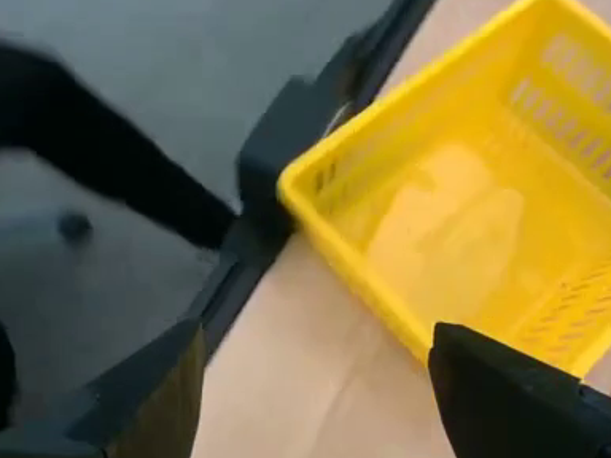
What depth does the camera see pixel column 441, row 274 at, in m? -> Estimated at 0.228m.
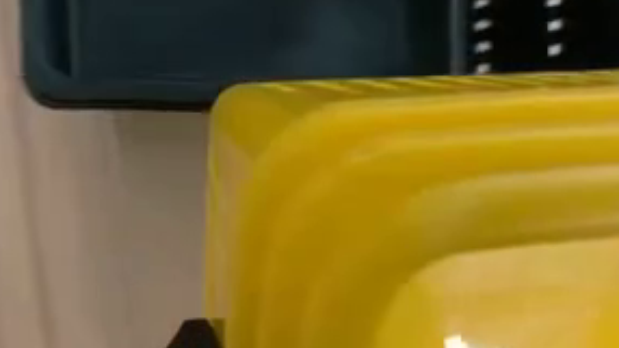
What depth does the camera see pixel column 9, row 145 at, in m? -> Estimated at 0.230m.
